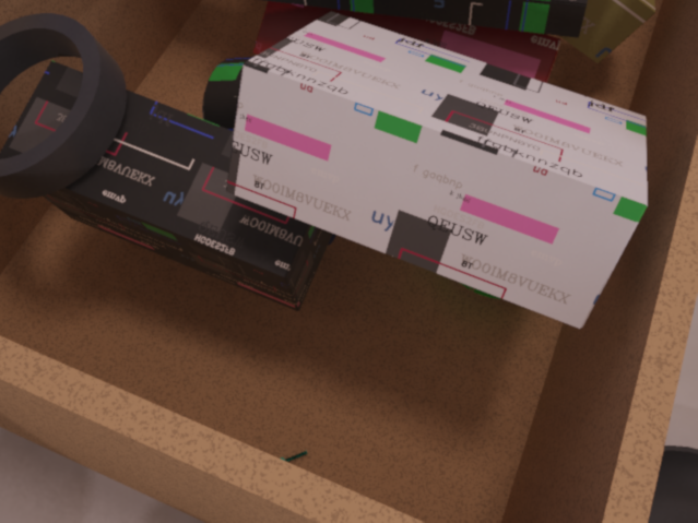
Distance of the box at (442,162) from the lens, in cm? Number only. 28
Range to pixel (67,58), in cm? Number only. 49
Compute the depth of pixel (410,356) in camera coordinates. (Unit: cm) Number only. 48
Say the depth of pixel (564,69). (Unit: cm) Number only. 60
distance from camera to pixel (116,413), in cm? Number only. 24
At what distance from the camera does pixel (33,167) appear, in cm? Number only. 34
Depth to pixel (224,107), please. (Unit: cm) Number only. 43
